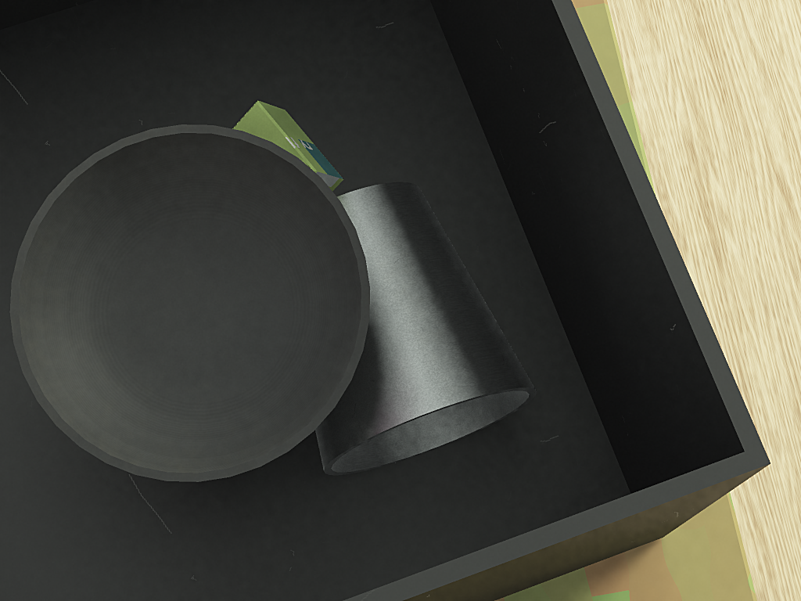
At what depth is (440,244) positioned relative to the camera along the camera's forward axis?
2.029 feet

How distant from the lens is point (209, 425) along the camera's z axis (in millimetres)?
587

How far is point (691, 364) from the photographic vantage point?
0.519m

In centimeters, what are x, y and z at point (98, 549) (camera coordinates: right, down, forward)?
(-11.7, 9.7, 64.7)

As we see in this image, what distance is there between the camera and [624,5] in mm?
1562

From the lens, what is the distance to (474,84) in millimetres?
686

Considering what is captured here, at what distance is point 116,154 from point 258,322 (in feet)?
0.254

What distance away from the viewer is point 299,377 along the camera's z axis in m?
0.587

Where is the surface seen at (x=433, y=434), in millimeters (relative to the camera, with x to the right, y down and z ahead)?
(13, 53, 660)

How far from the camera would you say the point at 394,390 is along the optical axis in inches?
23.06

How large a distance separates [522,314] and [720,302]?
84.3 centimetres

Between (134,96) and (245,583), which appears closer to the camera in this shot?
(245,583)

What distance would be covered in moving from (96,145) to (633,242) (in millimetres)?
258

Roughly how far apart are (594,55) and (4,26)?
0.948ft

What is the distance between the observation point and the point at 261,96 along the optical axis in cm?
70.0

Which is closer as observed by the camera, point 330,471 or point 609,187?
point 609,187

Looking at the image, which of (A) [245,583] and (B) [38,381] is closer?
(B) [38,381]

